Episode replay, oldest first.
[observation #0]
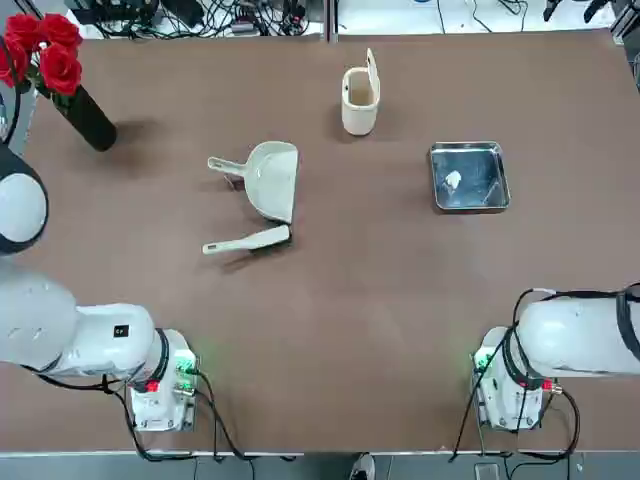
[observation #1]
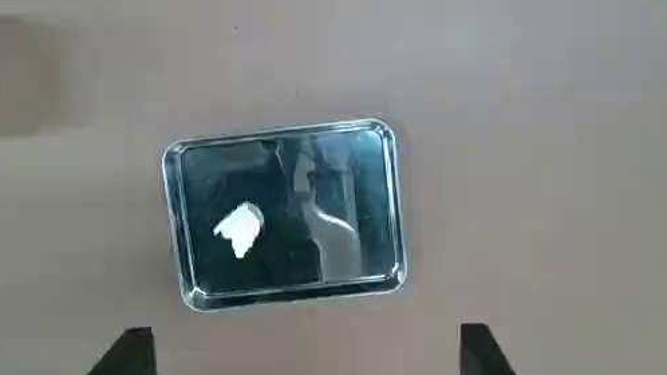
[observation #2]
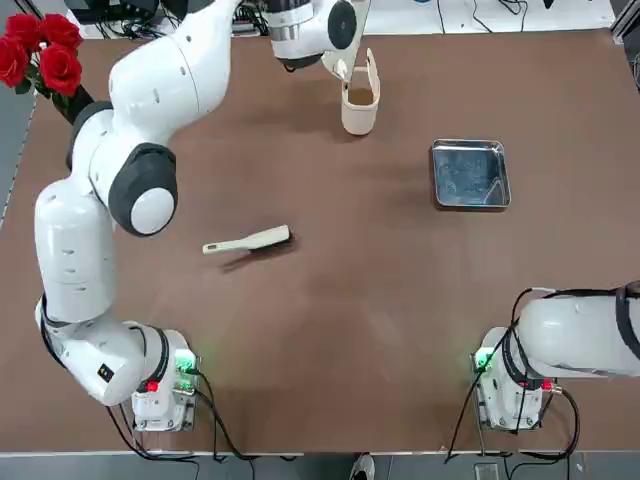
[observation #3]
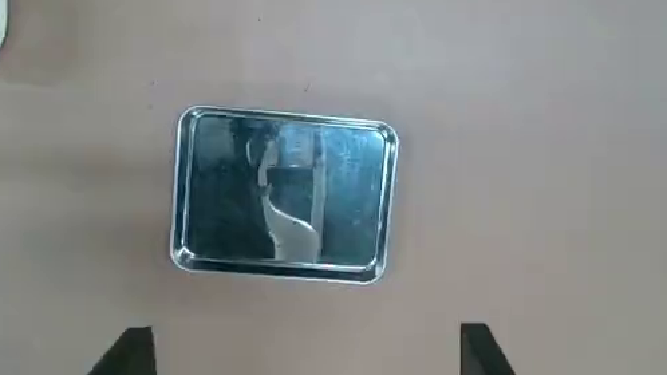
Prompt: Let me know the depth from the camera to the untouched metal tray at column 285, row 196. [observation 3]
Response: Approximately 25.2 in.

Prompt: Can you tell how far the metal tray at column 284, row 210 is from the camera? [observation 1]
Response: I'd estimate 23.7 in.

